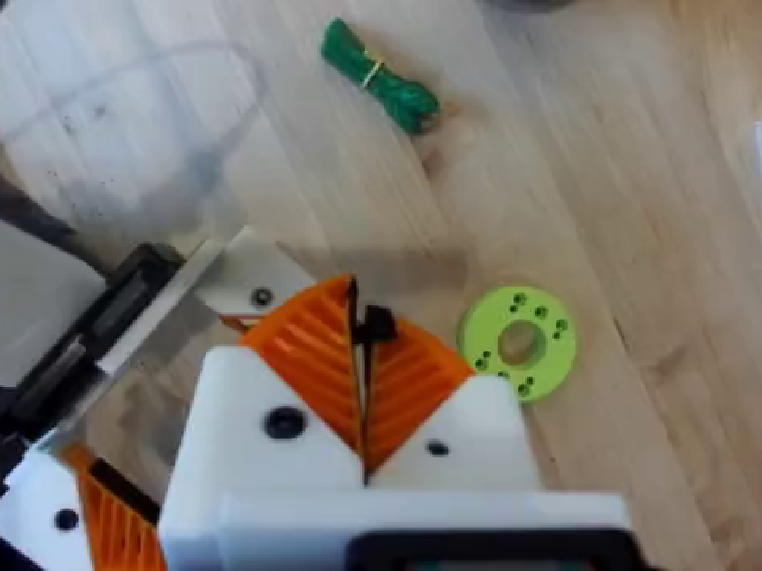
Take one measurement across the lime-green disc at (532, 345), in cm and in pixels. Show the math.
Physical size ≈ 8.9 cm
Opposite edges: (473, 306), (569, 370)
Size in pixels = √((569 − 473)² + (370 − 306)²) = 115 px
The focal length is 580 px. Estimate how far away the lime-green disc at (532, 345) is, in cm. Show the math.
Distance from the camera = focal length × physical size / size in pixels = 580 × 8.9 / 115 = 44.9 cm
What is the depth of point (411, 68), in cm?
44.4
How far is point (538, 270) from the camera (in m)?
0.458
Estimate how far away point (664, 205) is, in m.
0.466
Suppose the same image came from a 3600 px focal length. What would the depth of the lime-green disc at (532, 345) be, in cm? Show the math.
Distance from the camera = focal length × physical size / size in pixels = 3600 × 8.9 / 115 = 278.6 cm
